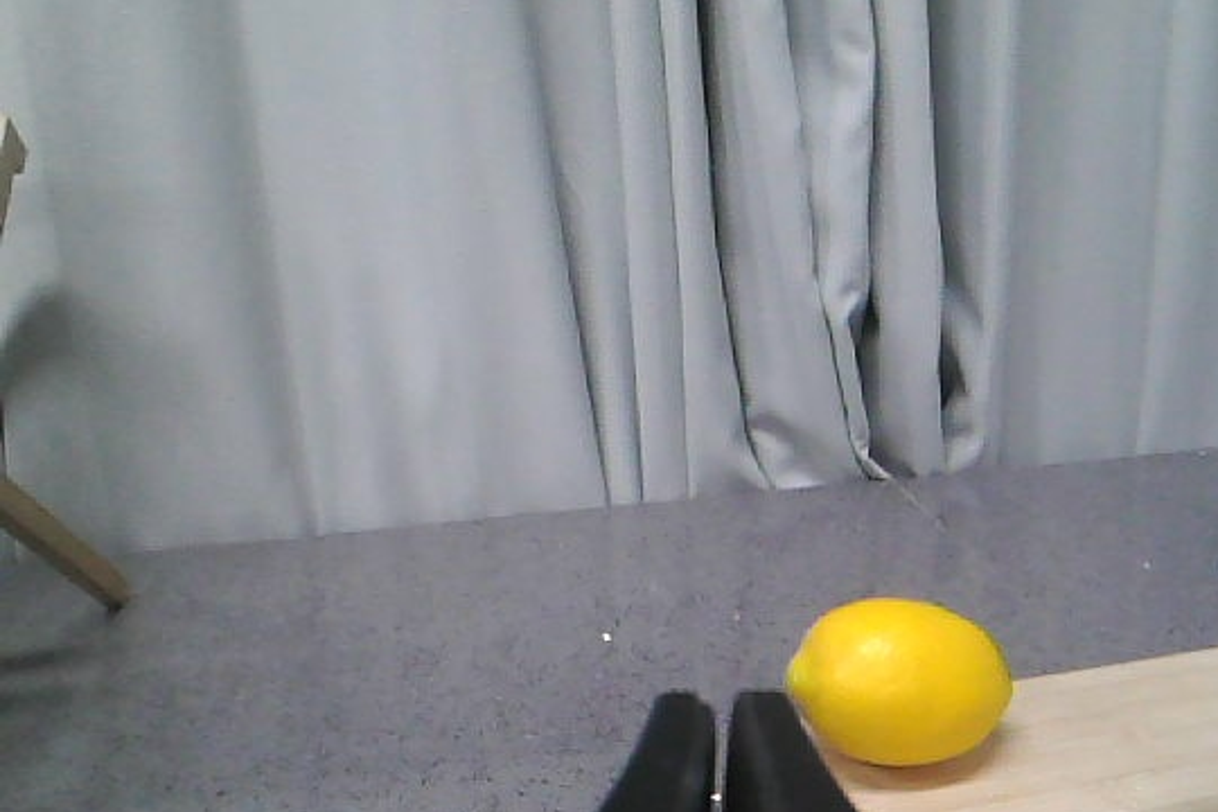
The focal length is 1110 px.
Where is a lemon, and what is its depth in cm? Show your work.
Position in the image: (898, 682)
Edges: (805, 636), (991, 729)
Apparent size = √((991 − 805)² + (729 − 636)²) = 208 px
Real size ≈ 7.7 cm
Depth = focal length × real size ÷ apparent size = 1110 × 7.7 ÷ 208 = 41.1 cm
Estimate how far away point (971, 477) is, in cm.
80.8
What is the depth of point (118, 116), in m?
0.645
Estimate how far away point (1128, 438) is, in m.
0.850
